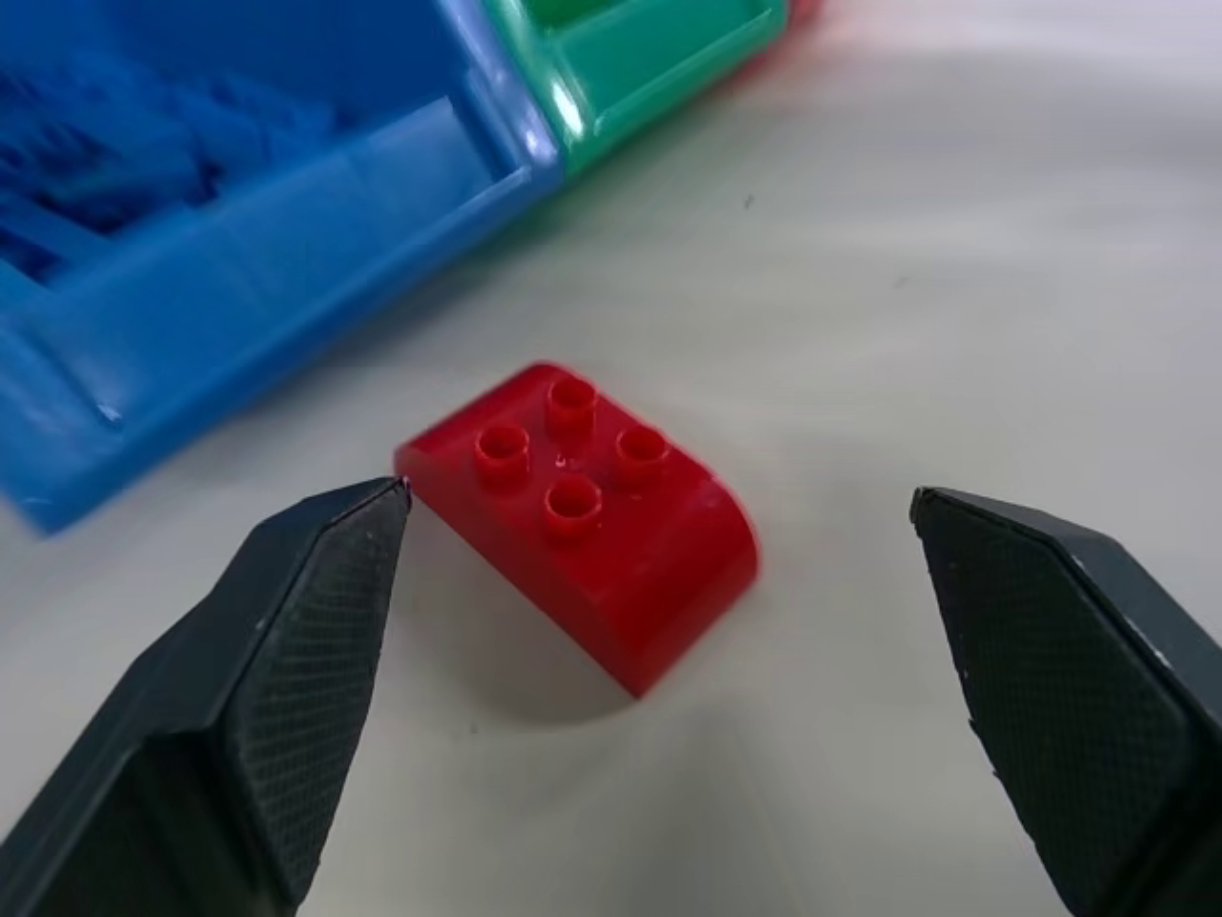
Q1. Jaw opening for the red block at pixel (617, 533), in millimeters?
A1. 34 millimeters

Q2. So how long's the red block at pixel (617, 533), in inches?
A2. 2.2 inches

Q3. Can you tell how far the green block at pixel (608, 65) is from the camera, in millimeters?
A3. 181 millimeters

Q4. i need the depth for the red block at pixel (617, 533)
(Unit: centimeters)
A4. 11.7 centimeters

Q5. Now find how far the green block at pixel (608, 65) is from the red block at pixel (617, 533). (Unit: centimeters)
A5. 12.4 centimeters

